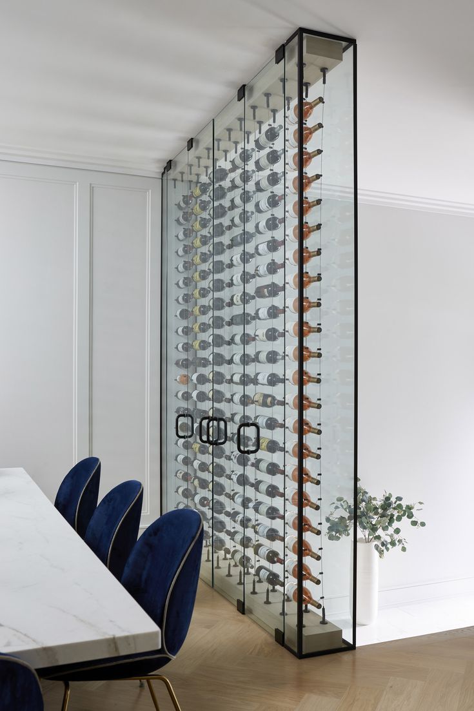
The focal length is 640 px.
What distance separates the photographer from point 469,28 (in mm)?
2877

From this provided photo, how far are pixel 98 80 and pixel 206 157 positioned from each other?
97 cm

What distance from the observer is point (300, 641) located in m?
3.12

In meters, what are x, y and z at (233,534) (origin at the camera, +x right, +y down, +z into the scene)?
(-0.02, 1.09, 3.90)

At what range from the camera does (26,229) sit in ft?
15.6

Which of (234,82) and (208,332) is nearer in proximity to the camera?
(234,82)

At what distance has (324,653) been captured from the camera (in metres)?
3.16

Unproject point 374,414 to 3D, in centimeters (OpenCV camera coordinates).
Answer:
(115, 49, 534)

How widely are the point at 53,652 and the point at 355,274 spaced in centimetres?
228

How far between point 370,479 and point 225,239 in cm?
249

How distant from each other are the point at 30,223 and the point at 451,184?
335 cm

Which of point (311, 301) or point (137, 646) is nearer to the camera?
point (137, 646)

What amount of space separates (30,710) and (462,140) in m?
4.17

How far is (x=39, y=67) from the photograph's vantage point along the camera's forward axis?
134 inches

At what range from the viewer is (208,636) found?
11.2ft

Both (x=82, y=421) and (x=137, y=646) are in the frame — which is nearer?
(x=137, y=646)

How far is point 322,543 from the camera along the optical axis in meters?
3.17

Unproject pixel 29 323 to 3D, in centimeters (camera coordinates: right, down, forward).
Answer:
(-154, -24, 477)

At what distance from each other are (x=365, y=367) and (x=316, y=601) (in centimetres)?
252

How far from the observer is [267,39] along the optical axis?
309cm

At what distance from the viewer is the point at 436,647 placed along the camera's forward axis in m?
3.37

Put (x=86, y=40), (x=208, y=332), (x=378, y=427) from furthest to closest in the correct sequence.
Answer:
(x=378, y=427), (x=208, y=332), (x=86, y=40)

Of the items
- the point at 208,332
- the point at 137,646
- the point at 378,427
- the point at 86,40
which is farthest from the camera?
the point at 378,427
